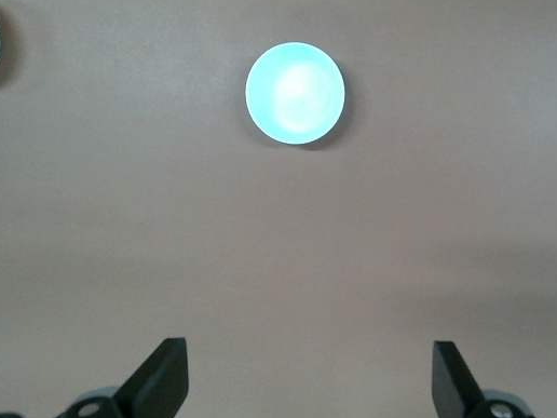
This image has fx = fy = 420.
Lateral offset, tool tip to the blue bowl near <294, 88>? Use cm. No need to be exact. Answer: left 5
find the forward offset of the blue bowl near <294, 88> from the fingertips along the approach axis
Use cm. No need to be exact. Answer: 39
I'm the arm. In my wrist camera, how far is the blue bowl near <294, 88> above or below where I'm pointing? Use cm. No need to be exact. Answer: up 16
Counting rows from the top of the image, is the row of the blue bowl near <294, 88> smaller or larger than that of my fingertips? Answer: smaller
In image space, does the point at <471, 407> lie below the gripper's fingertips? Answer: yes
